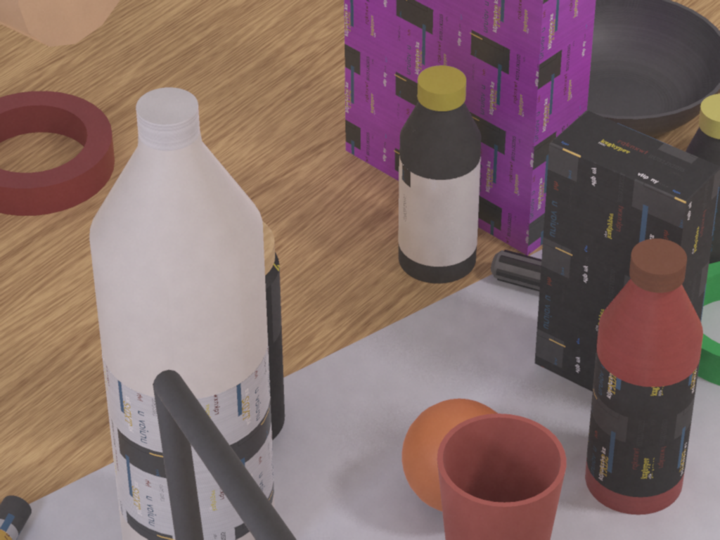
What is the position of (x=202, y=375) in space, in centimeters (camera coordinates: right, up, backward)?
(-8.1, -5.4, -112.7)

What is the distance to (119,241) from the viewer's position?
1090 millimetres

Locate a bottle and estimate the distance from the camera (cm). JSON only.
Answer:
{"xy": [644, 385], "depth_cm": 121.6}

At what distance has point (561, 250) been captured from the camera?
1309 millimetres

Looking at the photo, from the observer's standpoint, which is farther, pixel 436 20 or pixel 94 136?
pixel 94 136

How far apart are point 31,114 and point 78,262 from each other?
5.85 inches

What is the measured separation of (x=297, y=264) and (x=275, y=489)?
0.665 feet

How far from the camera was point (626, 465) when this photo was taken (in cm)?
126.0

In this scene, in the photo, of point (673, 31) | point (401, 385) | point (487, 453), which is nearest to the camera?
point (487, 453)

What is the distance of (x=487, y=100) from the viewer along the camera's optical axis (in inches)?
55.46

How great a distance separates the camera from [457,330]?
1405 millimetres

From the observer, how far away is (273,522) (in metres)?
0.78

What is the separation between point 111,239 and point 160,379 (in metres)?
0.22

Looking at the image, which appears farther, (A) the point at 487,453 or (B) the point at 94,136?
(B) the point at 94,136

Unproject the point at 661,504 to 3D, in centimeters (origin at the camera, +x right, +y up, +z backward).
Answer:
(17.6, -13.7, -128.4)

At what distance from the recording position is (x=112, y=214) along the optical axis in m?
1.09

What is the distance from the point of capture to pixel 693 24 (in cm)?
158.9

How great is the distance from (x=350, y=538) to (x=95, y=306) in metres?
0.26
